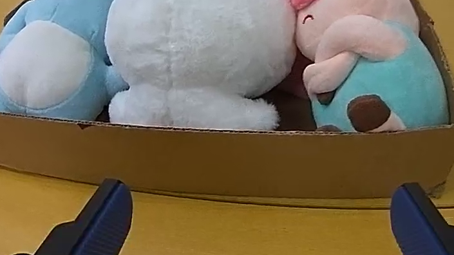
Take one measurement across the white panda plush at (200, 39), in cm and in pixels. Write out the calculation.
Real size ≈ 15.2 cm
Edges: (106, 34), (294, 44)
Size in the image = √((294 - 106)² + (44 - 34)²) = 188 px
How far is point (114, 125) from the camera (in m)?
0.260
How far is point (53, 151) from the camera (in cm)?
29.2
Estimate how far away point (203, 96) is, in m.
0.288
